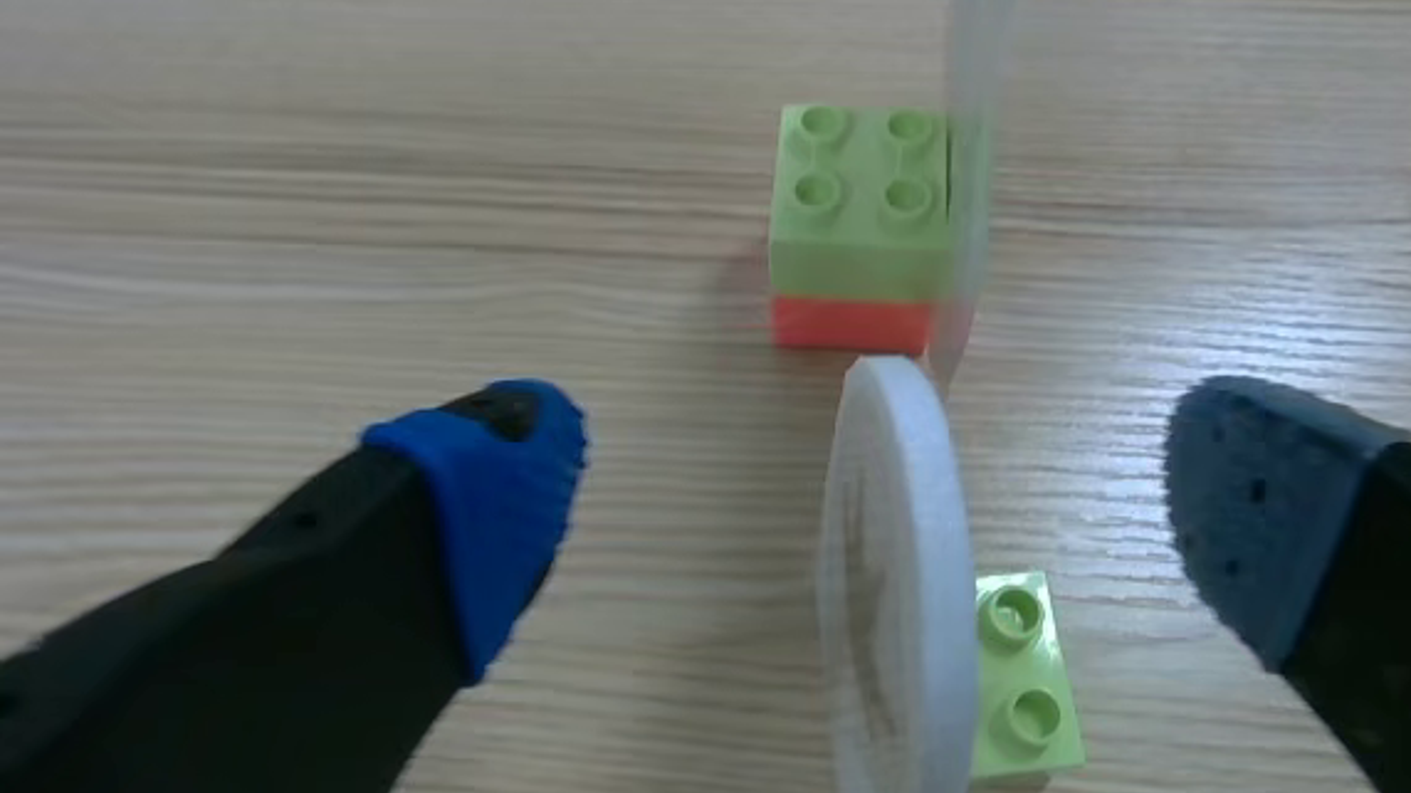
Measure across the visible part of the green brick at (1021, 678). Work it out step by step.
True span ≈ 3.1 cm
Edges: (1013, 573), (1029, 775)
Apparent span = √((1029 − 1013)² + (775 − 573)²) = 203 px
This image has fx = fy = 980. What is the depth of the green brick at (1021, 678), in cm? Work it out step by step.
Distance from the camera = focal length × true span / apparent span = 980 × 3.1 / 203 = 15.0 cm
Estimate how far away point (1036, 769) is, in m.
0.151
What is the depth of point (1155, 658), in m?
0.178
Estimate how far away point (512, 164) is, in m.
0.232
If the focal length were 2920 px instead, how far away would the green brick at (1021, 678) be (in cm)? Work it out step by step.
Distance from the camera = focal length × true span / apparent span = 2920 × 3.1 / 203 = 44.6 cm
